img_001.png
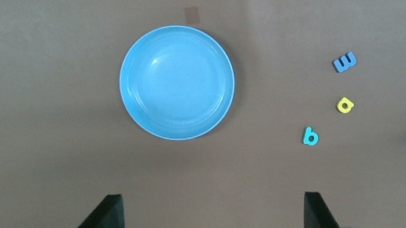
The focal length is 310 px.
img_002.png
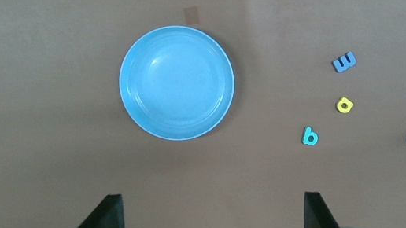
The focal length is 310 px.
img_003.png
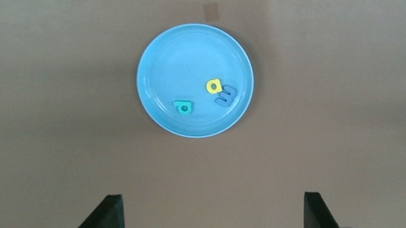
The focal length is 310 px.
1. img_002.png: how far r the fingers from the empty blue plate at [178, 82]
Approx. 0.395 m
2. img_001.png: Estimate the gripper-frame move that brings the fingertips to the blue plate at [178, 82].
Left 0.091 m, up 0.030 m, forward 0.383 m
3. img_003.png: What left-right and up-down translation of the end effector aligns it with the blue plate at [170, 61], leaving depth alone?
Left 0.102 m, up 0.068 m
